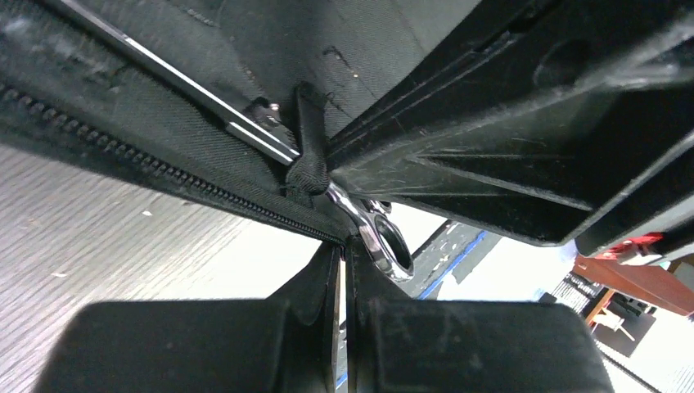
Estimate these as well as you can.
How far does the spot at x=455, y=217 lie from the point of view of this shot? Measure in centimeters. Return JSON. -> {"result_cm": 11.7}
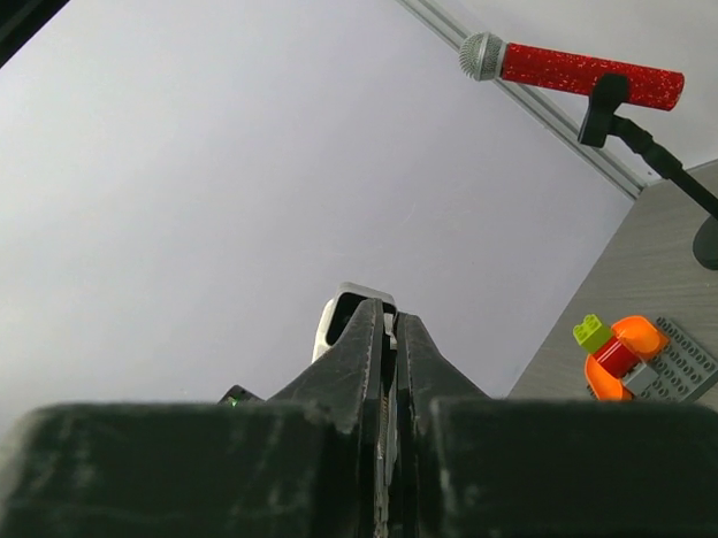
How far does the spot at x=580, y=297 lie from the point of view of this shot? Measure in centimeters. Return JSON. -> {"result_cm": 77.4}
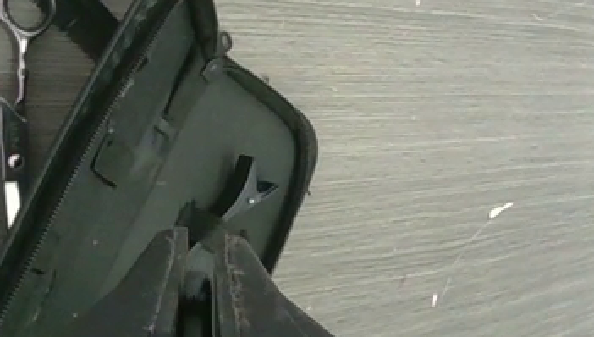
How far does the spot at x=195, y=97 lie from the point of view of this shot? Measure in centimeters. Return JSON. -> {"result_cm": 36.1}
